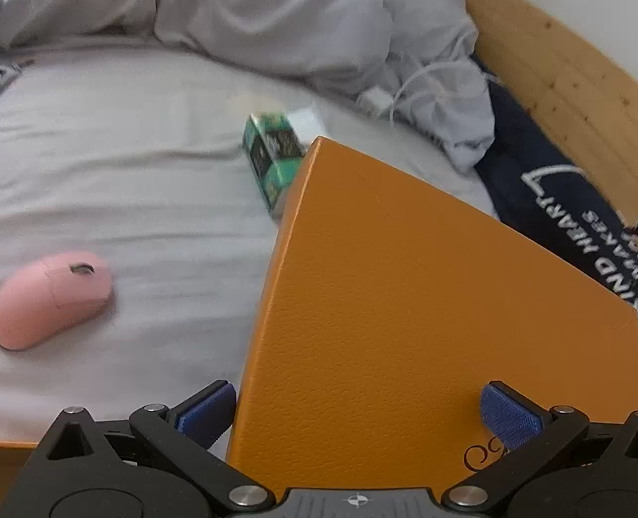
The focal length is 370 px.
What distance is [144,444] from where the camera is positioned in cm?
7.6

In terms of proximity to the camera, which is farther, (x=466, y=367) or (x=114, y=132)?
(x=114, y=132)

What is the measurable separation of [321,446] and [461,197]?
1.856ft

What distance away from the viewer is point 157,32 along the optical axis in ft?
1.756

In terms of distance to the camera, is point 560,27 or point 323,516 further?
point 560,27

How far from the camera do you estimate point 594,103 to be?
67.1cm

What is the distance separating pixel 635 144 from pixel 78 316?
3.298 feet

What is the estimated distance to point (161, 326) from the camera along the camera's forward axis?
0.268 metres

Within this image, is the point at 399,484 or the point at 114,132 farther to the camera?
the point at 114,132

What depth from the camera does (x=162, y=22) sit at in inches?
20.82

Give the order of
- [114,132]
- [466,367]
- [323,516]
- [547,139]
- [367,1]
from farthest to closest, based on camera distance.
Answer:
[547,139] > [367,1] > [114,132] > [466,367] > [323,516]

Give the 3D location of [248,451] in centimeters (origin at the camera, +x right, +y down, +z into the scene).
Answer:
(-2.3, 5.8, 10.2)

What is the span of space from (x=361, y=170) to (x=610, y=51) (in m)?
0.990

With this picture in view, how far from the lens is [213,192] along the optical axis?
1.251ft

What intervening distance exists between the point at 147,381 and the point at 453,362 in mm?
212

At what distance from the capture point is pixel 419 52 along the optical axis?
2.342 ft

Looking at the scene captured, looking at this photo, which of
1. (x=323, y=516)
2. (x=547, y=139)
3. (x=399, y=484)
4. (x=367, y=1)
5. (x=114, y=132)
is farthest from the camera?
(x=547, y=139)

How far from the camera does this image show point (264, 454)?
0.102m

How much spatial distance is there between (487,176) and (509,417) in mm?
657

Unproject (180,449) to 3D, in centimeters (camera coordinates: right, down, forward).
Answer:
(-3.3, 4.2, 7.2)

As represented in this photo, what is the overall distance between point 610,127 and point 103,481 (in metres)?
1.001

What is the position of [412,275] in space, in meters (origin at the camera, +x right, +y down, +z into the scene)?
(0.036, 0.006, 0.142)

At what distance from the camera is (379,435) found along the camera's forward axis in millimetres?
112
